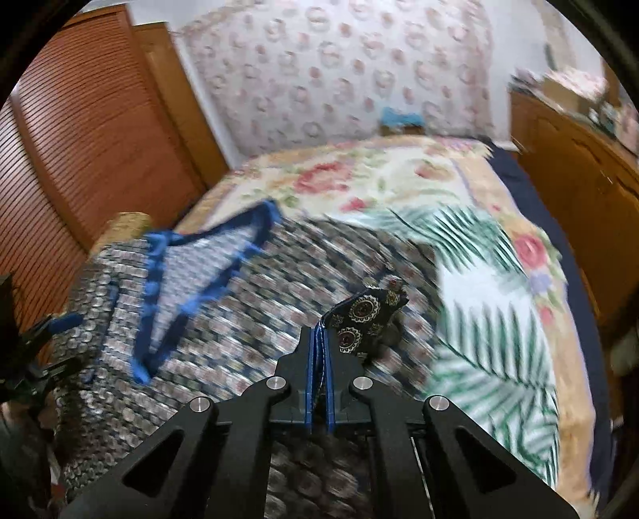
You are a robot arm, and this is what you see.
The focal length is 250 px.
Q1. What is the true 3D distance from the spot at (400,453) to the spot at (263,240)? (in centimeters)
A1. That's roughly 25.1 centimeters.

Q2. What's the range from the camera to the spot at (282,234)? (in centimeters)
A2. The depth is 27.0 centimeters.

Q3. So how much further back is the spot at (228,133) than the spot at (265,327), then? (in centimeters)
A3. Roughly 166.4 centimeters farther from the camera.

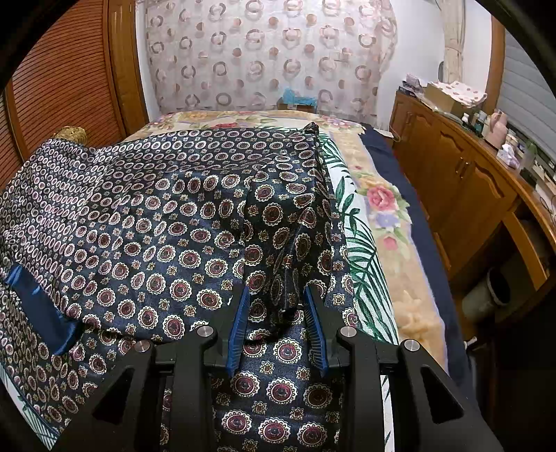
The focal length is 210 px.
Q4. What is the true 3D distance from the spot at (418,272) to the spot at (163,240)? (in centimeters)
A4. That's roughly 57.4 centimeters.

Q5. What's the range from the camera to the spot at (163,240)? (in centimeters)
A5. The depth is 18.1 centimeters.

